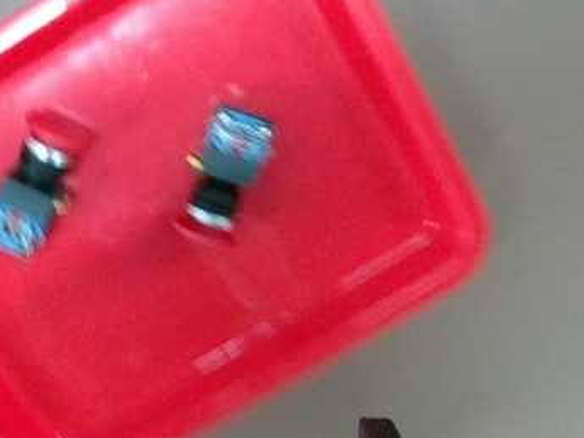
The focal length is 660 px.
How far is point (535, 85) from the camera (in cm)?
39.2
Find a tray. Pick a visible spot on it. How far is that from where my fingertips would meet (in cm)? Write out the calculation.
Where the fingertips would meet: pixel (167, 431), depth ≈ 16.4 cm
Tray: pixel (170, 328), depth ≈ 41.4 cm
Ahead = object depth − fingertip depth = 41.4 − 16.4 = 25.0 cm
Right of the fingertips ≈ -1.4 cm
Down from the fingertips ≈ 3.0 cm
Straight-line distance = √(ahead² + right² + down²) = √(25.0² + (-1.4)² + 3.0²) = 25.2 cm
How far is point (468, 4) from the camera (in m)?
0.380
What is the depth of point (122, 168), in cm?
39.0
